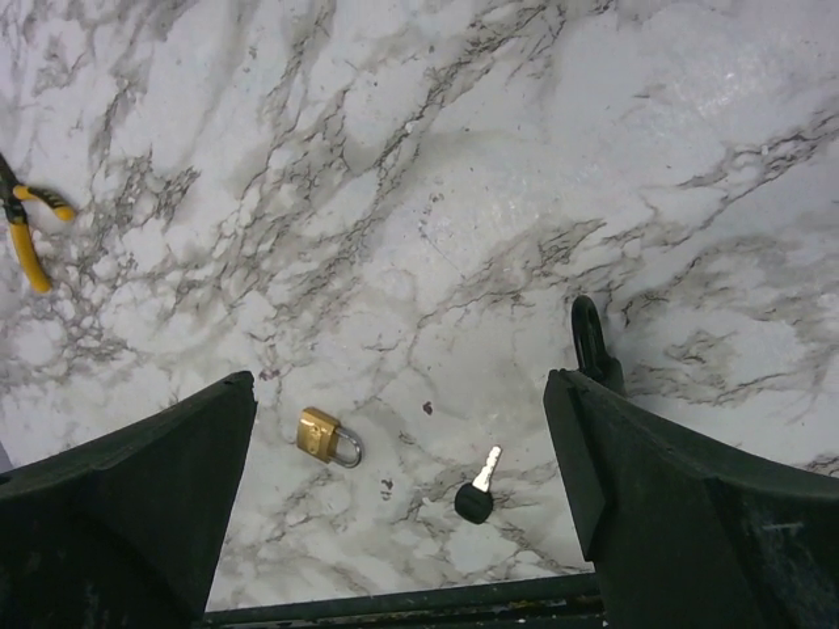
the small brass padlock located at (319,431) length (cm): 5.6
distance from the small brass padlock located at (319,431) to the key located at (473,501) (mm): 129
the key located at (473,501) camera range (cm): 35.9
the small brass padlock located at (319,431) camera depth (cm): 39.9
